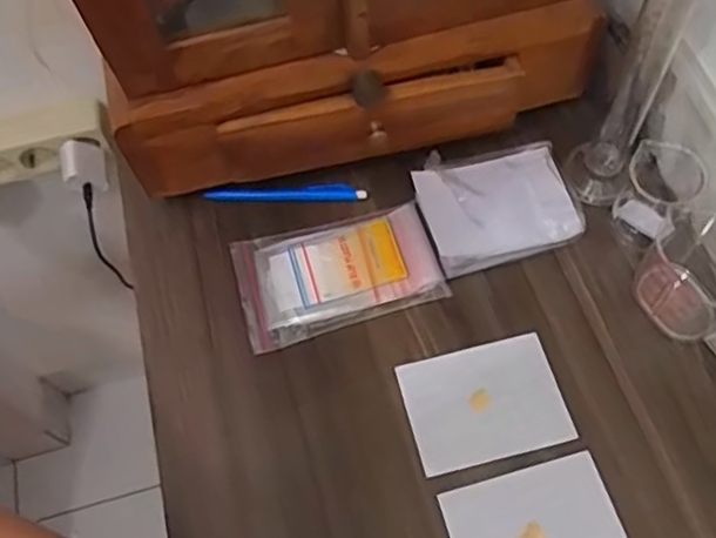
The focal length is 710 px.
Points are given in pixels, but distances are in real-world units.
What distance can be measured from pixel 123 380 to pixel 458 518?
1.04 m

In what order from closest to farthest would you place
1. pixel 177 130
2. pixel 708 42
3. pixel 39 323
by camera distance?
1. pixel 708 42
2. pixel 177 130
3. pixel 39 323

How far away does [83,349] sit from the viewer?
3.837 feet

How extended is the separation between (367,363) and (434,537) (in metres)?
0.13

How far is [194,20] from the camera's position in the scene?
54.8 cm

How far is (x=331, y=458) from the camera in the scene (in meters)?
0.50

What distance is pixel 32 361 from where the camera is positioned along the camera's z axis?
3.808ft

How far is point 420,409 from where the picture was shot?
1.686ft

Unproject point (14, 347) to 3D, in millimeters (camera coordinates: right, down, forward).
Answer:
(-541, 123, 1113)

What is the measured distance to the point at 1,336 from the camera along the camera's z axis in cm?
108.9

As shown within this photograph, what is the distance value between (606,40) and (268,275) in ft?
1.07

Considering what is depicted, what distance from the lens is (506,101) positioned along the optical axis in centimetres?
56.7

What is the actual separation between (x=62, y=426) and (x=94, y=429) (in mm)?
64

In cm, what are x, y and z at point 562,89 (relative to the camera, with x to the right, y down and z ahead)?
(17.4, -15.2, 60.1)

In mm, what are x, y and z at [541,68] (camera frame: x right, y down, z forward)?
(146, -159, 562)

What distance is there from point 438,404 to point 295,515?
0.419 feet

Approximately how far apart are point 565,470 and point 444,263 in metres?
0.17

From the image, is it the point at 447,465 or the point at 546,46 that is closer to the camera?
the point at 447,465

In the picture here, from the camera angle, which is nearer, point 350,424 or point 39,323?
point 350,424

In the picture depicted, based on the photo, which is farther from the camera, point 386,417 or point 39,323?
point 39,323

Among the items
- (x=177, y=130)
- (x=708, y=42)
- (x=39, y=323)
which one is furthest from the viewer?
(x=39, y=323)

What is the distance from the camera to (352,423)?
511 millimetres

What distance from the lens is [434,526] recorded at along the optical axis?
18.85 inches
